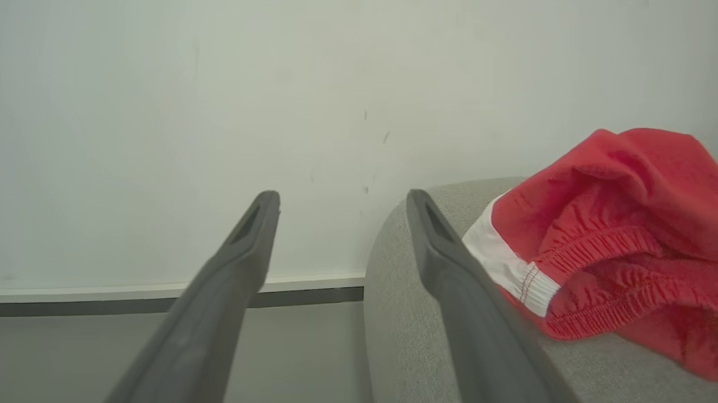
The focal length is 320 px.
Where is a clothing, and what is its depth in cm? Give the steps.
Position in the image: (624, 244)
Endpoints: (611, 331), (664, 131)
Span in pixels = sqrt((664 - 611)**2 + (331 - 131)**2) = 207 px
Real span ~ 12.0 cm
Depth = focal length * real span / span in pixels = 320 * 12.0 / 207 = 18.6 cm
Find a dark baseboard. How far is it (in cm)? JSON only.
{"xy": [335, 295], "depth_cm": 63.0}
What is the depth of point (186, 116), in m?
0.466
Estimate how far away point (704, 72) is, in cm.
48.3
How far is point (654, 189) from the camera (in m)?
0.163
